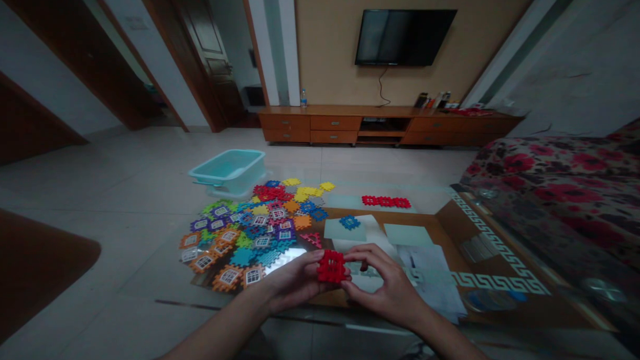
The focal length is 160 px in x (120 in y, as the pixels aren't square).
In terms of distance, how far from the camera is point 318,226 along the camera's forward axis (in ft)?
1.627

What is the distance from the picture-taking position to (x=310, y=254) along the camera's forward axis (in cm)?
25.2

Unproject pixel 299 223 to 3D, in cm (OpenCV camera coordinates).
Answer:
(-6.2, 17.5, 49.6)

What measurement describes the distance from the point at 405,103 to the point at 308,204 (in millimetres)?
2044

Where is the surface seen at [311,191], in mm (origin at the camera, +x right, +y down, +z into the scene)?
(-32, 60, 632)

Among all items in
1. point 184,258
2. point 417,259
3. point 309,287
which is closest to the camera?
point 309,287

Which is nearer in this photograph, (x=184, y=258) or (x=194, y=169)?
(x=184, y=258)

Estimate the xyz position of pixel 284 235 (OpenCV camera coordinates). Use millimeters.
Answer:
(-101, 207, 457)

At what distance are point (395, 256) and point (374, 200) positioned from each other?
28.1 cm

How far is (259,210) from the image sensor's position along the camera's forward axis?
51.7 cm

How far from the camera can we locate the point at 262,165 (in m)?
0.669

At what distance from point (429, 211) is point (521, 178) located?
0.477m

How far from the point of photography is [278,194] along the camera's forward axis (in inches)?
23.87

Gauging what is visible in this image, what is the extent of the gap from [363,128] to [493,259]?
159.7 cm

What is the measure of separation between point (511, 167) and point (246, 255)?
1332mm

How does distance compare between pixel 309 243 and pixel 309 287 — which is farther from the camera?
pixel 309 243

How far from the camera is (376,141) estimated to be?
6.113 feet

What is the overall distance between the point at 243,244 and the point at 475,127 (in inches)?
88.12

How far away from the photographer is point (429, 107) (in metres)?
1.841

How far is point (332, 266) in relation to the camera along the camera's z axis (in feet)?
0.845

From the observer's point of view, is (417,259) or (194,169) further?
(417,259)

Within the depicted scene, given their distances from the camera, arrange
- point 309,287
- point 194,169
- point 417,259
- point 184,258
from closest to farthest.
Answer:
1. point 309,287
2. point 184,258
3. point 194,169
4. point 417,259

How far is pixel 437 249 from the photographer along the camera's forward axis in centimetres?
74.7
